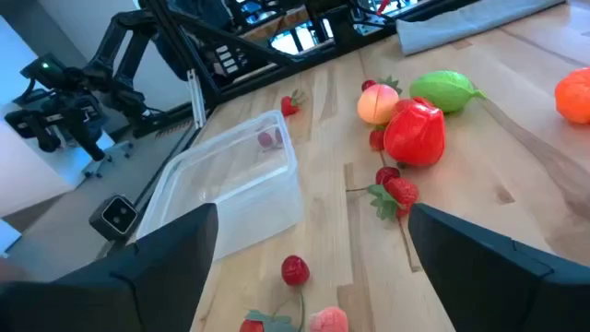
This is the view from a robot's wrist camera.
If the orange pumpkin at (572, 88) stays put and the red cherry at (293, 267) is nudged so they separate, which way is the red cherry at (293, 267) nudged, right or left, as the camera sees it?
Left
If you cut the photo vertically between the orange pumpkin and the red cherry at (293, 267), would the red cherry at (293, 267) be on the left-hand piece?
Yes
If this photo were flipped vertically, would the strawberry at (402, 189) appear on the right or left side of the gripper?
Right
